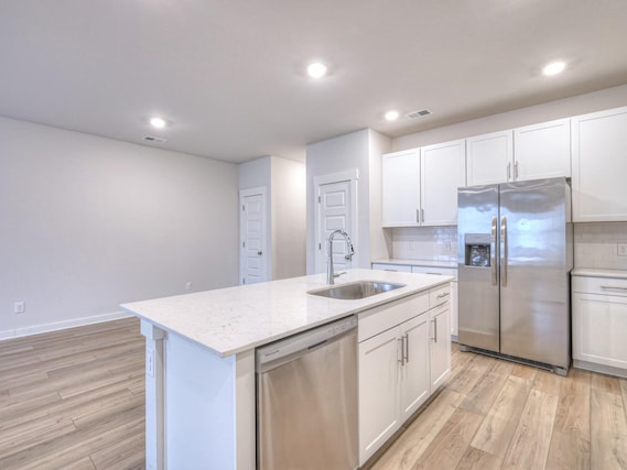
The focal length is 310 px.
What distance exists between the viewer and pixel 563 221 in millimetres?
2625

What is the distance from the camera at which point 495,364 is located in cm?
291

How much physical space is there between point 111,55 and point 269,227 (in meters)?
3.45

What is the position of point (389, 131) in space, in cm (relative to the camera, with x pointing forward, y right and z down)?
(426, 106, -144)

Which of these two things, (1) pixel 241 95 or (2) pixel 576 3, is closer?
(2) pixel 576 3

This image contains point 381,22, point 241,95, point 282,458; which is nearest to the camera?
point 282,458

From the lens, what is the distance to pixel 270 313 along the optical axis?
1.47 metres

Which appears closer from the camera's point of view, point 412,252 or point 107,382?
point 107,382

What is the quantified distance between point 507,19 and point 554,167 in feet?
5.33

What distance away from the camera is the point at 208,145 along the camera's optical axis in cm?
501

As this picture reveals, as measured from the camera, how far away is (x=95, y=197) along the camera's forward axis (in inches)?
175

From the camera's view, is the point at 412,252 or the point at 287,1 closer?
the point at 287,1

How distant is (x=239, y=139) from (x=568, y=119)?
13.0ft

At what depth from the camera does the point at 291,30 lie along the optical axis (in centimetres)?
215

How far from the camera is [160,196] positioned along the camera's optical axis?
202 inches

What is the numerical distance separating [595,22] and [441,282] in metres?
2.04

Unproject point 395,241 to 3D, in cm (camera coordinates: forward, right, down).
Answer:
(449, 120, 10)

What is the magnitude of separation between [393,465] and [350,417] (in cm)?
46

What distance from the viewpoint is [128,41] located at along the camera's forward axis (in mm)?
2268

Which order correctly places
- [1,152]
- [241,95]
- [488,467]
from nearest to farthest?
1. [488,467]
2. [241,95]
3. [1,152]

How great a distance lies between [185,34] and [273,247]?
12.1 ft

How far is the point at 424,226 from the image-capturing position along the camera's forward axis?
12.8ft

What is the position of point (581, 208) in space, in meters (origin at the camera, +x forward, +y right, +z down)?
(2.84, 2.51, -0.25)
